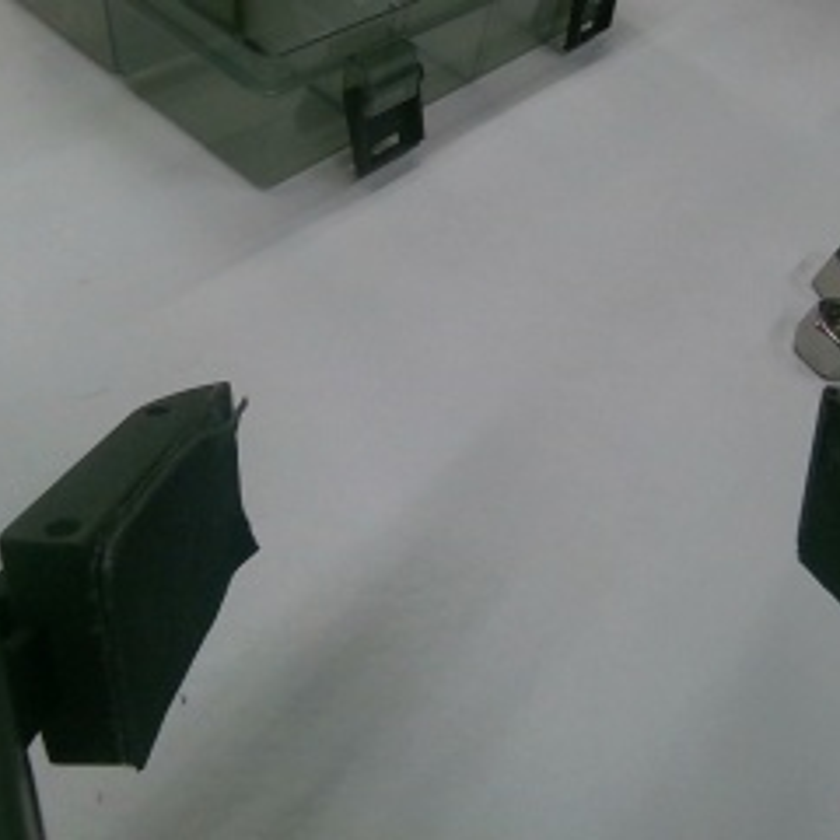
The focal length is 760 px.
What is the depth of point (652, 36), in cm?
30.8
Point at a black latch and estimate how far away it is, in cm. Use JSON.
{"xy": [386, 75], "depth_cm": 20.4}
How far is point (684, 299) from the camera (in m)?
0.222
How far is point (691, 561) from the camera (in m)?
0.172
